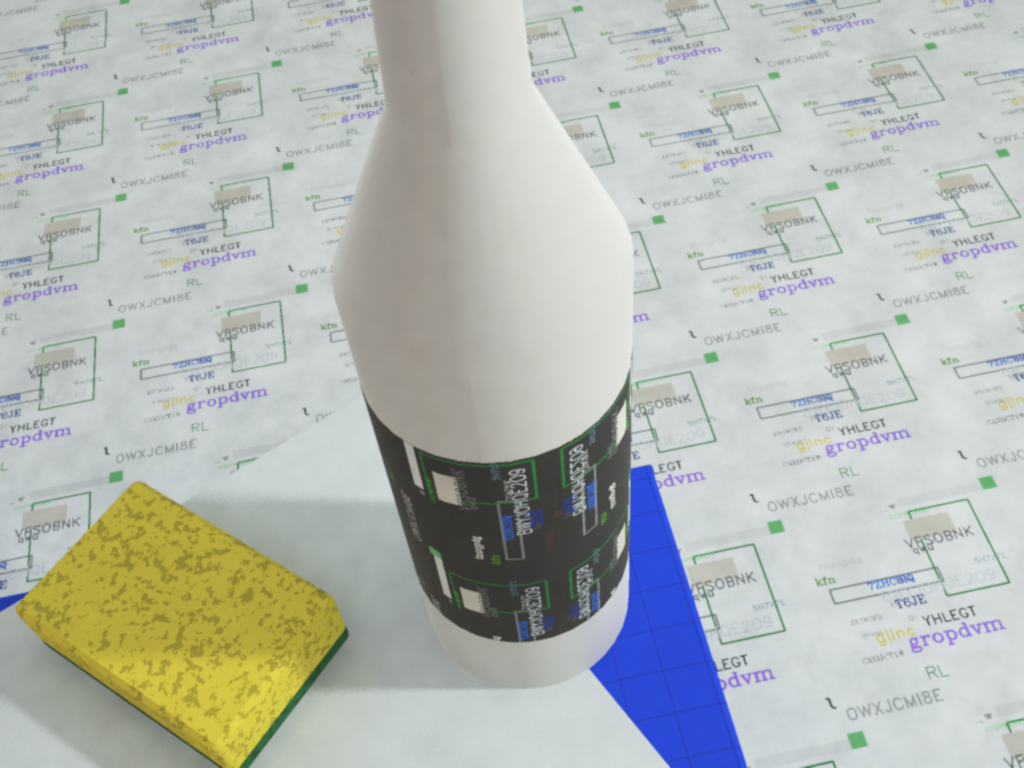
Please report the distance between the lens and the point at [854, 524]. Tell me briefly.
It's roughly 46.3 inches from the lens.

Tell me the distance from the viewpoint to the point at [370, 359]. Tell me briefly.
11.1 inches from the camera.

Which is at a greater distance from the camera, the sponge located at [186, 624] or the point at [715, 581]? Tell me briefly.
Looks like the point at [715, 581].

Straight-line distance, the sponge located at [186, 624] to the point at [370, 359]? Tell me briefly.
~6.9 inches

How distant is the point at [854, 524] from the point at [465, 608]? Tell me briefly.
Somewhere around 34.8 inches.

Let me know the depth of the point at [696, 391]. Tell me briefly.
50.8 inches or so.

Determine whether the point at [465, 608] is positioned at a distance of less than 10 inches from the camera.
No

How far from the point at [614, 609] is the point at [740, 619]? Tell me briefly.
Roughly 29.9 inches in a straight line.

